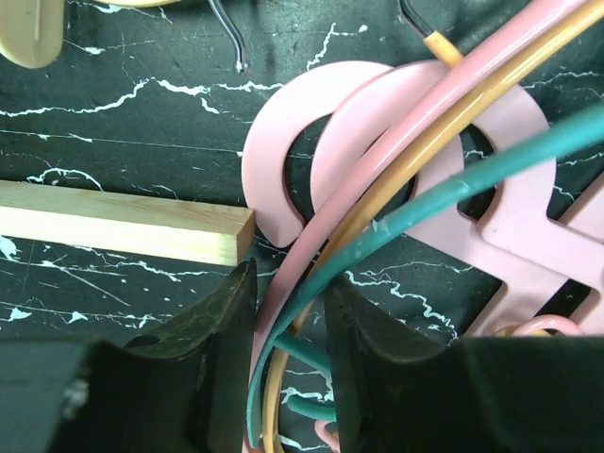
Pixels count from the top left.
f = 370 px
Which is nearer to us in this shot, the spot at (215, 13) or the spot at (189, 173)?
the spot at (215, 13)
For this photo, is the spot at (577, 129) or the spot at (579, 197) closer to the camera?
the spot at (577, 129)
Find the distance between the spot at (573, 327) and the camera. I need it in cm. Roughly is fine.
14 cm
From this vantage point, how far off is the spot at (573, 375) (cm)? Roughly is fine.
3 cm
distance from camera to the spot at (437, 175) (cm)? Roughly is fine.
13 cm
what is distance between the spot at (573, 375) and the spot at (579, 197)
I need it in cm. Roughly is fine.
13 cm
